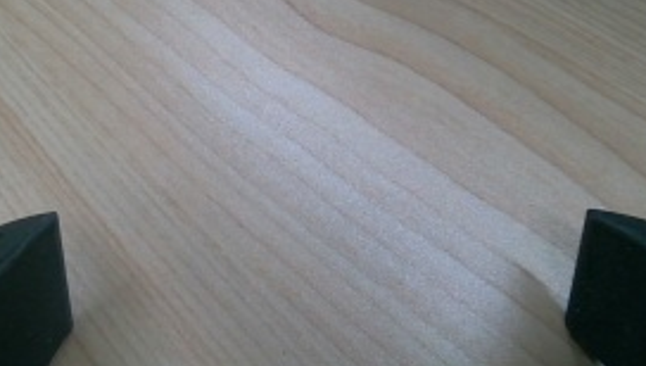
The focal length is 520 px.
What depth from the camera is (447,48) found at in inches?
7.43

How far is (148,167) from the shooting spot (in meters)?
0.152

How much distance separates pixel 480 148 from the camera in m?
0.167

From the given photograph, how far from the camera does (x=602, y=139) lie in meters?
0.172

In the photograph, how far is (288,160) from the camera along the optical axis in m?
0.159

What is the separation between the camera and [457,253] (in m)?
0.149

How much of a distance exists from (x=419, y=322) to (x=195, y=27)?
12.5 centimetres

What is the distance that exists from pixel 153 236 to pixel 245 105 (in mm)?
53

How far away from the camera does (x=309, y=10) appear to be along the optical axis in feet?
0.632

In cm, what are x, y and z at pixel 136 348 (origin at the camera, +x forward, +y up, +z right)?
(12.6, -4.2, -4.7)

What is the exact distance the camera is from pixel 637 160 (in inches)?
6.66

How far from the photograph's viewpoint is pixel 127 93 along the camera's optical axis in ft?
0.540

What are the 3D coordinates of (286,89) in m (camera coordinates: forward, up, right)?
(0.173, 0.031, -0.013)

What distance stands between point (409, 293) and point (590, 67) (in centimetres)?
10.8

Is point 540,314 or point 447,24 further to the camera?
point 447,24

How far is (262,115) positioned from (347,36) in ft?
0.153

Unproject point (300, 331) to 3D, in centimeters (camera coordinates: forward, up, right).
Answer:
(13.4, -3.9, -0.6)

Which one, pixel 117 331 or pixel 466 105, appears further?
pixel 466 105

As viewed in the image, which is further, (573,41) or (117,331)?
(573,41)

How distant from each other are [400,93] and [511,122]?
36 mm

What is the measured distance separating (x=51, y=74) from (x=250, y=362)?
116 mm
